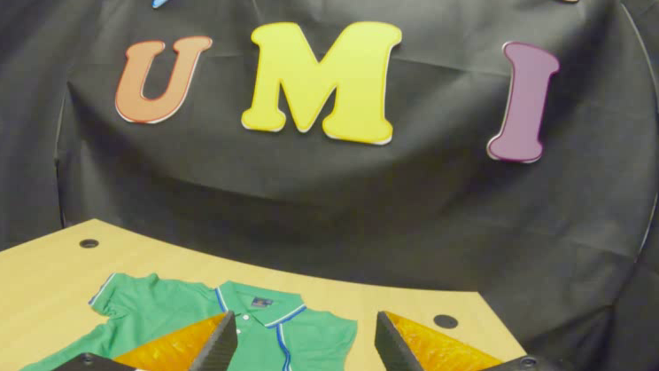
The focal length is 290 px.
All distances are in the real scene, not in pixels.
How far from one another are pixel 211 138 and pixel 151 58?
1.270 ft

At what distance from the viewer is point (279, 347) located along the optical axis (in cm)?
36.7

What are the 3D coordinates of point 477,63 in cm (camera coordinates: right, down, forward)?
(32.3, -29.7, 49.7)

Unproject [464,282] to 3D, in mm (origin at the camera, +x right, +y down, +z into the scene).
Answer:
(335, 265, 603)

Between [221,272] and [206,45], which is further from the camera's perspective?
[206,45]

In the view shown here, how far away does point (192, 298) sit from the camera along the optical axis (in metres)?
0.434

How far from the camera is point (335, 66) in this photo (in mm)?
571

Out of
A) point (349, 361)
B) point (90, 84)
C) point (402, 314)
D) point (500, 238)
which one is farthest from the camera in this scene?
point (90, 84)

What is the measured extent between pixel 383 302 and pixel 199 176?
53.8 centimetres

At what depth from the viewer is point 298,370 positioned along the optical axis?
0.319 m

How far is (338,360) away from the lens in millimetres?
352

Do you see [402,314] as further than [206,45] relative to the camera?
No

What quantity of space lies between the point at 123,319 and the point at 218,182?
41.6 centimetres

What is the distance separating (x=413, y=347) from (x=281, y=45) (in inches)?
26.93

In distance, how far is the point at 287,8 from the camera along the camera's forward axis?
1.897 feet

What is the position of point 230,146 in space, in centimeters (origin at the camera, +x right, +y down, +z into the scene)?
(-23.0, -10.6, 63.2)

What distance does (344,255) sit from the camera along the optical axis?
0.643 metres

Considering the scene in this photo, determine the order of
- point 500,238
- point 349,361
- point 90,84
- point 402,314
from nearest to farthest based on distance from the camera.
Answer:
point 349,361 → point 402,314 → point 500,238 → point 90,84

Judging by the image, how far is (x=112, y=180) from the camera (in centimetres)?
69.3

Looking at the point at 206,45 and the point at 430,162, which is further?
the point at 206,45

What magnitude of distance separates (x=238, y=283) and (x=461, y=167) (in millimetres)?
534

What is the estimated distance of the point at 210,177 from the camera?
2.112 feet

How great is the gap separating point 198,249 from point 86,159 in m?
0.554
